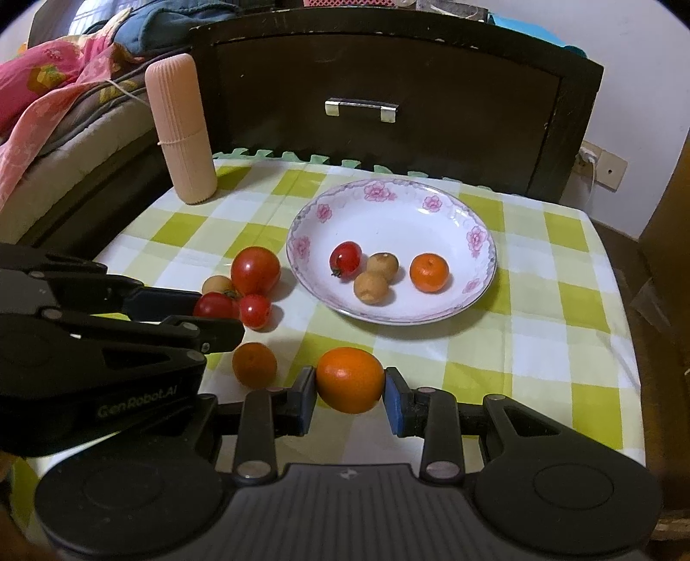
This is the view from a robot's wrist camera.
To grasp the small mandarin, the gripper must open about 3.5 cm.
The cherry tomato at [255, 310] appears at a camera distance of 24.3 cm.
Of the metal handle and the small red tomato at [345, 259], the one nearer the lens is the small red tomato.
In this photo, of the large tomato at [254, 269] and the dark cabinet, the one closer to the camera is the large tomato.
